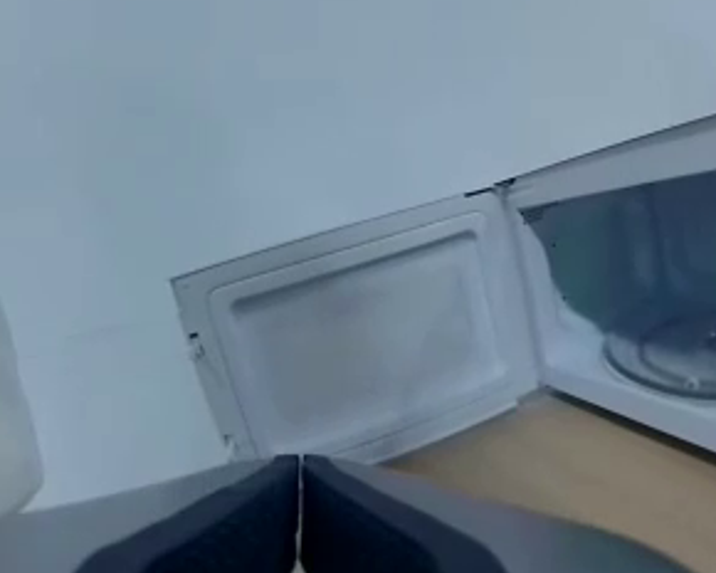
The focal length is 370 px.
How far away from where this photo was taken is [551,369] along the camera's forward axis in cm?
41.4

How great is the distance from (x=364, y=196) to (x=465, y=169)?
0.165m

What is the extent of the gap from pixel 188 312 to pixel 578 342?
43.7 cm

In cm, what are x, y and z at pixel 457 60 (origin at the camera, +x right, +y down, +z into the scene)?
(16.8, -35.6, 53.8)

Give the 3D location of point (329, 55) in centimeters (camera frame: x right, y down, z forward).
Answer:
(-3.4, -33.8, 49.1)

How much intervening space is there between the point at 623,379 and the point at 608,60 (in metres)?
0.653

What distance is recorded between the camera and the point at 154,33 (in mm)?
430

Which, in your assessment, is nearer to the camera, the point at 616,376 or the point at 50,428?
the point at 616,376

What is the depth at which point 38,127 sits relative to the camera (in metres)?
0.398

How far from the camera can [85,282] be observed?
43.8 centimetres

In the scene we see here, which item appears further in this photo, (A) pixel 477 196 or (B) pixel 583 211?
(B) pixel 583 211

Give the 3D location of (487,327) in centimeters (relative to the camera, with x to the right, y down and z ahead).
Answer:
(14.6, 4.6, 41.5)

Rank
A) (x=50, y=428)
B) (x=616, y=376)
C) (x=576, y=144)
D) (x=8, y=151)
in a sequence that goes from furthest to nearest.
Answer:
1. (x=576, y=144)
2. (x=50, y=428)
3. (x=8, y=151)
4. (x=616, y=376)

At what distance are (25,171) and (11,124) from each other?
8.5 centimetres

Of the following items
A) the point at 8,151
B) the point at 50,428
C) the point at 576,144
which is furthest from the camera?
the point at 576,144

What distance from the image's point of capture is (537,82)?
22.60 inches

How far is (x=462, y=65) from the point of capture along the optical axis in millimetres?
540

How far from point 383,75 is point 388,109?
0.056m

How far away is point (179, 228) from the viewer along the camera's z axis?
0.462 metres

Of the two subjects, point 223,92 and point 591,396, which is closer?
point 591,396

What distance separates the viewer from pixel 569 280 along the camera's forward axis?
0.432m

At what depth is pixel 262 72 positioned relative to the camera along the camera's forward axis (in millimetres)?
471

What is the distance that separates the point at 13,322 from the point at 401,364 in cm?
55.2
